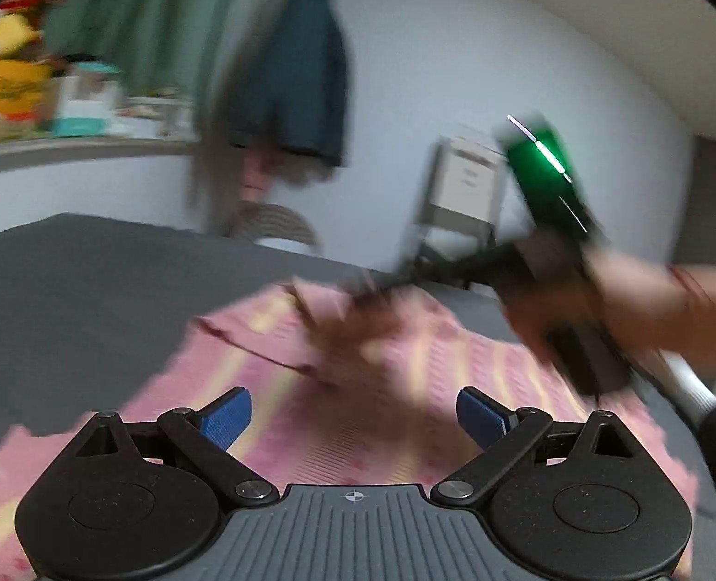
(1) Which would the camera see as farther away: the spot at pixel (351, 71) or the spot at pixel (139, 345)?
Solution: spot at pixel (351, 71)
(2) i need the depth for the spot at pixel (379, 46)
(Unit: centimeters) A rough figure will do. Digits only.
Solution: 133
(3) i need the depth for the spot at pixel (460, 238)
(Unit: centimeters) A rough figure will do. Digits only.
Solution: 167
(4) Does the spot at pixel (269, 204) appear closer to the camera than the spot at pixel (420, 458) in this picture?
Solution: No.
(5) What is the depth value of the spot at pixel (157, 152) in centimeters? A rough figure will do. Digits only.
Solution: 93
